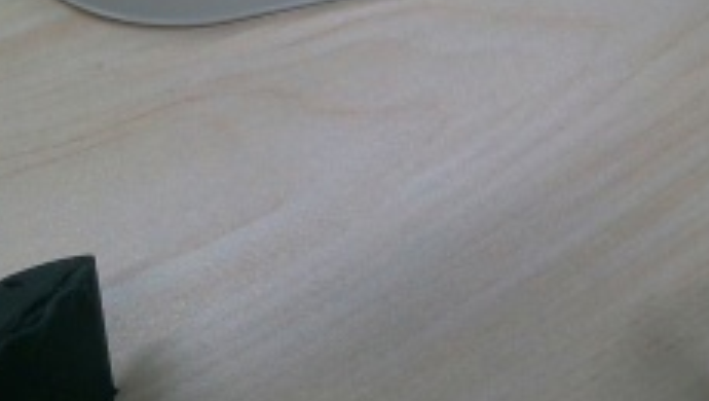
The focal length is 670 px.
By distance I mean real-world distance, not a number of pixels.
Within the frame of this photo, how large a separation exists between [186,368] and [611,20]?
0.341 ft

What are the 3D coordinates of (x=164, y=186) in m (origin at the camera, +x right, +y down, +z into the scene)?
(-0.033, -0.002, 0.116)

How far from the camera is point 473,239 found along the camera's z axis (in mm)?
110

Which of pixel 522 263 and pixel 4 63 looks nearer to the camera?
pixel 522 263

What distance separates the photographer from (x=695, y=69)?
0.422 ft

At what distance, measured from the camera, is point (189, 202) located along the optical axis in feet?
0.376

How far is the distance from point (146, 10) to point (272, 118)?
0.035 meters

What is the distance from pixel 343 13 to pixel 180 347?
0.073 meters

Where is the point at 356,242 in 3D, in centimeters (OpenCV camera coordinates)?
(0.0, 0.7, 11.0)

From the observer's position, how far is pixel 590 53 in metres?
0.131

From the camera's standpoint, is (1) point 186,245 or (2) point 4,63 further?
(2) point 4,63

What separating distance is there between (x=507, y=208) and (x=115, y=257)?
0.066 metres

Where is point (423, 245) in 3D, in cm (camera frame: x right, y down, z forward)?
(1.1, 0.7, 11.0)

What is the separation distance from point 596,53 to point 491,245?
0.048 m

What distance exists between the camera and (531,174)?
0.117 metres

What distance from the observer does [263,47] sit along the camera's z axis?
0.132 metres

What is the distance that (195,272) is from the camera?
0.354 ft

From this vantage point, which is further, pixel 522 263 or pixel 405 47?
pixel 405 47

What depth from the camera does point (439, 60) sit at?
0.427 feet

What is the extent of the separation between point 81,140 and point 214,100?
0.025 m

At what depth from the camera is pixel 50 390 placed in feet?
0.241
